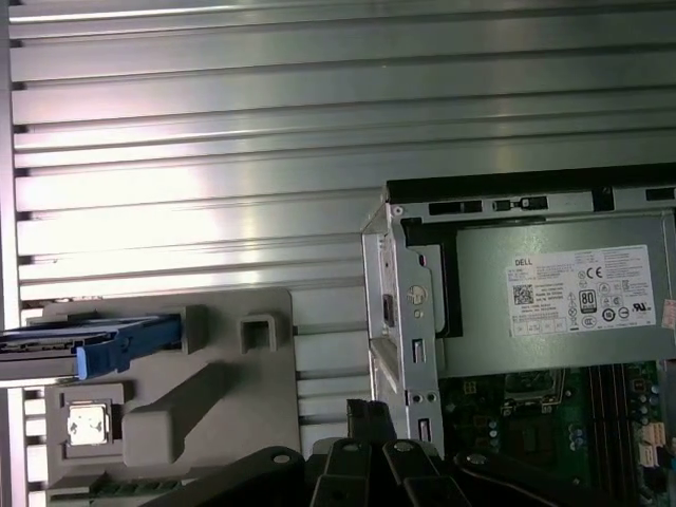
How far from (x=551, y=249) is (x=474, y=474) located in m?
0.15

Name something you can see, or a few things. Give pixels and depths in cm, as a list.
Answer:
- grey holder (212, 401): 33.3 cm
- disk (63, 342): 21.8 cm

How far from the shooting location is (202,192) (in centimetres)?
37.6

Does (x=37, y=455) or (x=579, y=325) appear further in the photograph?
(x=37, y=455)

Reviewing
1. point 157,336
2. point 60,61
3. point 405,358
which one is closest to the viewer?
point 405,358

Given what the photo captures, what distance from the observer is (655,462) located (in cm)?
34.8

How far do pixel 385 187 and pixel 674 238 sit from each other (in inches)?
6.21

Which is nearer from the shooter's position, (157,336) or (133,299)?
(157,336)

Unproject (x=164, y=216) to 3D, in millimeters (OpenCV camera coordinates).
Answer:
(-156, -39, 374)

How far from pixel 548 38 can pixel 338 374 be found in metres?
0.37

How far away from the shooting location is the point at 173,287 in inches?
14.64

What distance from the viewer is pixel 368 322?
1.219ft

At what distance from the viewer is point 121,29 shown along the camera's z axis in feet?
1.25

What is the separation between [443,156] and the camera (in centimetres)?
38.1

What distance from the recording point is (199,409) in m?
0.29

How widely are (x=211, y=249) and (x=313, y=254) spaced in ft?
0.30

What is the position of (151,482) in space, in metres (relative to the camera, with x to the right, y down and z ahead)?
(-0.158, 0.189, 0.350)

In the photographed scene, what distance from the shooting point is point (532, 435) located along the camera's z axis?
1.156 ft
